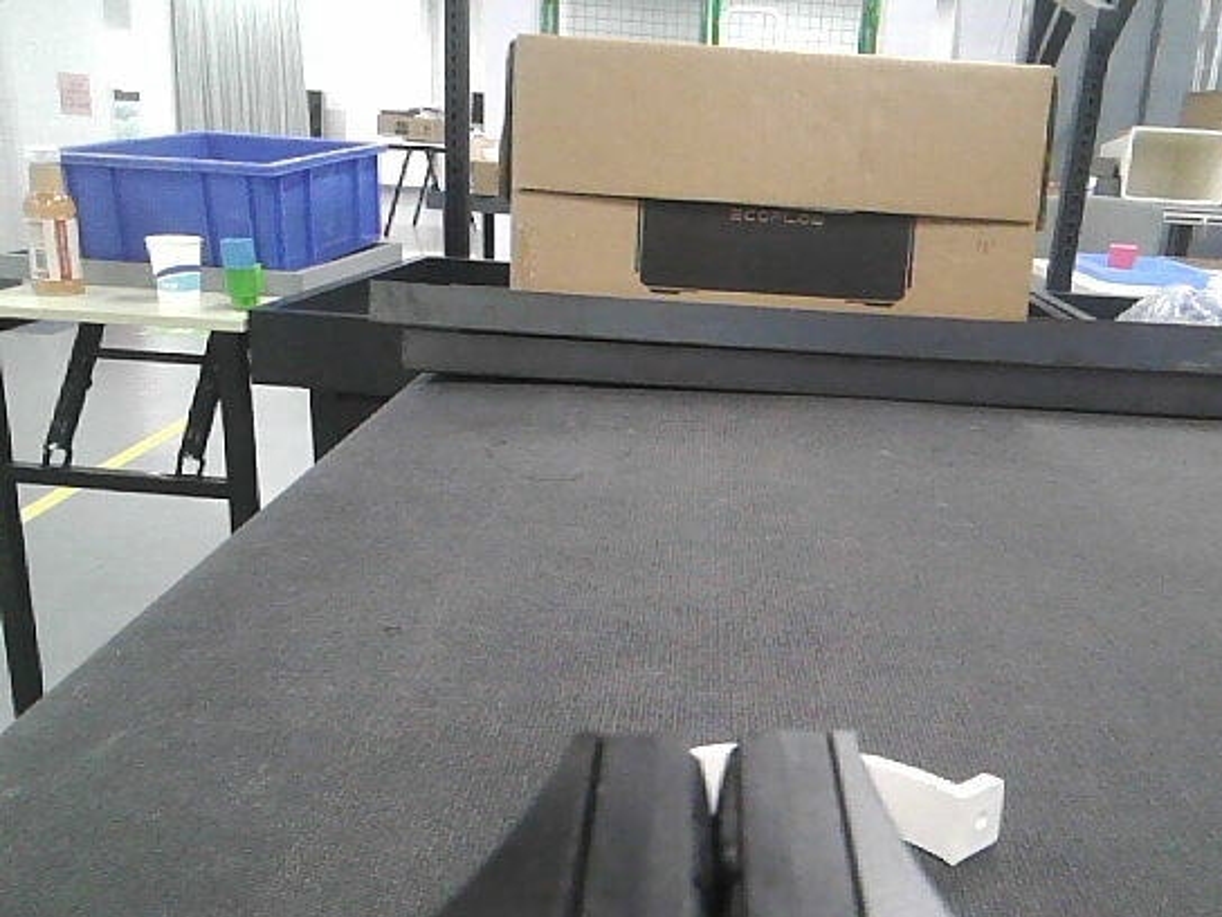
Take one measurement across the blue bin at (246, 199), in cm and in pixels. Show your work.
Actual size ~ 42.6 cm
Endpoints: (70, 190), (378, 207)
Apparent size = sqrt((378 - 70)**2 + (207 - 190)**2) = 308 px
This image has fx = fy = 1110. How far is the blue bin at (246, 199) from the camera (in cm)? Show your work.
Distance = focal length * actual size / apparent size = 1110 * 42.6 / 308 = 153.5 cm
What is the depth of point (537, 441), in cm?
81.2
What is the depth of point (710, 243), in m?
0.95
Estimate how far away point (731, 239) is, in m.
0.95
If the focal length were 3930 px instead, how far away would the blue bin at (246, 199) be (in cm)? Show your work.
Distance = focal length * actual size / apparent size = 3930 * 42.6 / 308 = 543.6 cm
